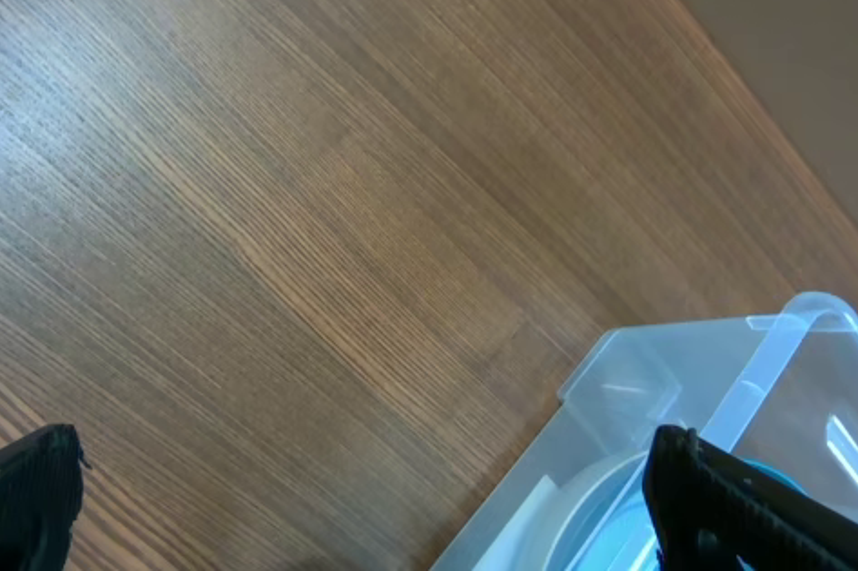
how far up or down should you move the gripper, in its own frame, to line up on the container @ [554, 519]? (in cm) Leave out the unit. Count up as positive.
-21.2
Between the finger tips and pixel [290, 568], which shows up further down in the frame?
pixel [290, 568]
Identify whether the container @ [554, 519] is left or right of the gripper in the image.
right
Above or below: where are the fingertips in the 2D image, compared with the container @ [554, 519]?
above
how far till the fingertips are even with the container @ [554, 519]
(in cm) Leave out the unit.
15.9
